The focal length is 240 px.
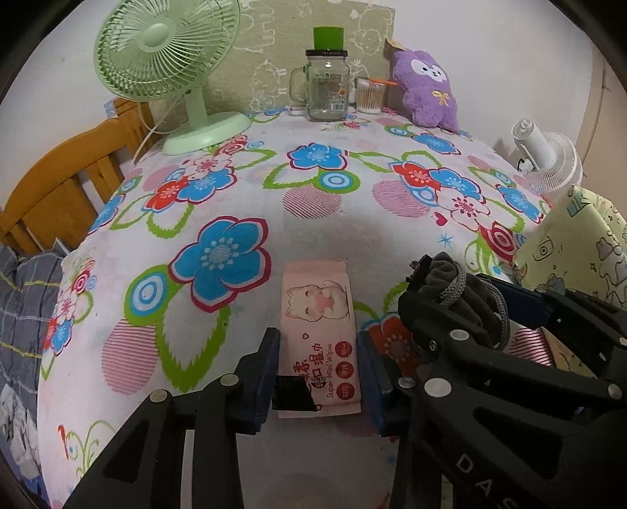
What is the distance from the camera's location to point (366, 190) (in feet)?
0.73

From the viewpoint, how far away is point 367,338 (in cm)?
10.8

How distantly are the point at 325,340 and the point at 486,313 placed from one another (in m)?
0.08

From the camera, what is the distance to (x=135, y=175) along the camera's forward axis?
287mm

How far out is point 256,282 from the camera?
0.16m

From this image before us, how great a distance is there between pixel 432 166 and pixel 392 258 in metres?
0.19

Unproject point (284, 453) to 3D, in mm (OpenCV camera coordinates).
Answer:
(-16, 90, 95)

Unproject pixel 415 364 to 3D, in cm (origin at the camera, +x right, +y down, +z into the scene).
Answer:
(5.7, 5.2, 12.3)

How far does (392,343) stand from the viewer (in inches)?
5.17

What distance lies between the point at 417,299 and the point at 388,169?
20.5 centimetres

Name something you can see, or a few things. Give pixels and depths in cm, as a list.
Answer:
- wipes pack [318,329]: 12.0 cm

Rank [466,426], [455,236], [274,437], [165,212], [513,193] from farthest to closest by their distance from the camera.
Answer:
[513,193], [165,212], [455,236], [274,437], [466,426]

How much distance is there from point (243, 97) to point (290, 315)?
0.51 meters

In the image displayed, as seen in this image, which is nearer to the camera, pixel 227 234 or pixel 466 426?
pixel 466 426

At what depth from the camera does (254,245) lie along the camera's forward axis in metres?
0.18

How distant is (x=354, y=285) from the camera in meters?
0.16

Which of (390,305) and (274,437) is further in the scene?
(390,305)

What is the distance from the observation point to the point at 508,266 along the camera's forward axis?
0.542 ft
